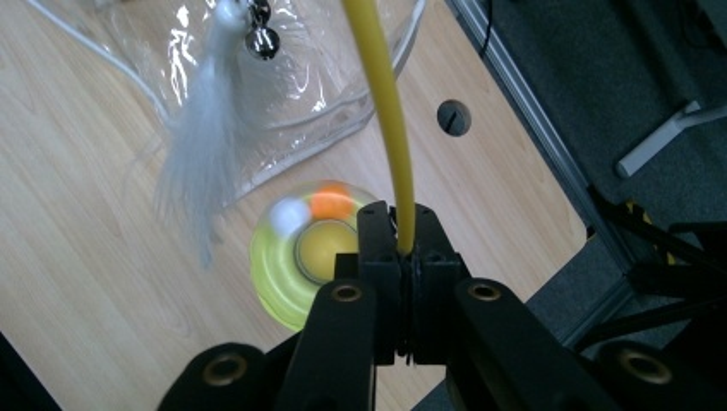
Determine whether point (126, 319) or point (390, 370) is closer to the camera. point (126, 319)
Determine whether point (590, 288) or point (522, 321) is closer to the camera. point (522, 321)
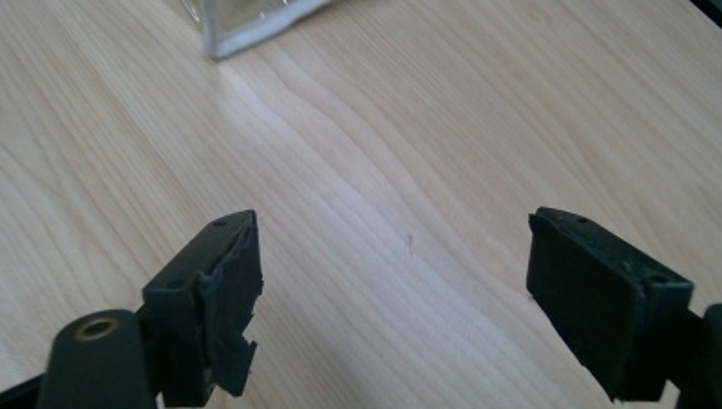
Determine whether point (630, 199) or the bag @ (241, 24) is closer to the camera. the bag @ (241, 24)
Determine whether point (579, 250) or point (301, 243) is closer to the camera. point (579, 250)
